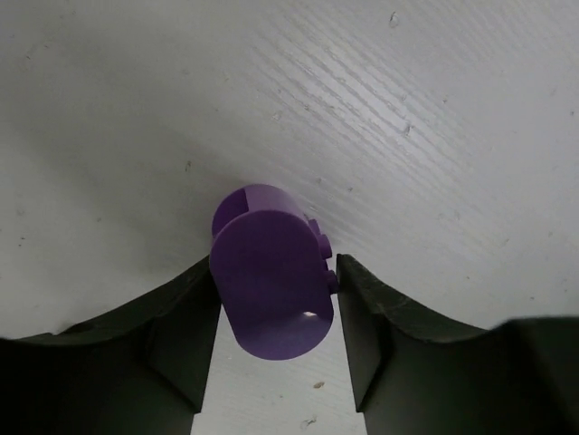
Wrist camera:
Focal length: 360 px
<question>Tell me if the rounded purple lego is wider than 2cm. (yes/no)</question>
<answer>yes</answer>
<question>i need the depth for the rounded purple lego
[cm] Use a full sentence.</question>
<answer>The distance from the camera to the rounded purple lego comes out to 11.8cm.</answer>
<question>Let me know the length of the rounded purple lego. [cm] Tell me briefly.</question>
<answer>End to end, the rounded purple lego spans about 6.5cm.</answer>
